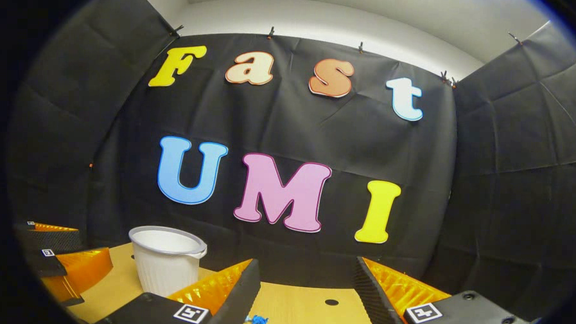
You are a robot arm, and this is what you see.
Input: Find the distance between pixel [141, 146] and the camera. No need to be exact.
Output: 0.80 m.
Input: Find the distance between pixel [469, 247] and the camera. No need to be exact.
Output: 0.50 m.
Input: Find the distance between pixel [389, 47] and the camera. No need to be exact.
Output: 1.08 m.
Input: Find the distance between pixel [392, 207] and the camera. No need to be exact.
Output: 0.76 m.
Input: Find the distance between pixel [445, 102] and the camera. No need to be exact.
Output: 0.89 m.
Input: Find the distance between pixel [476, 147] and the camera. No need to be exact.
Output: 0.67 m.
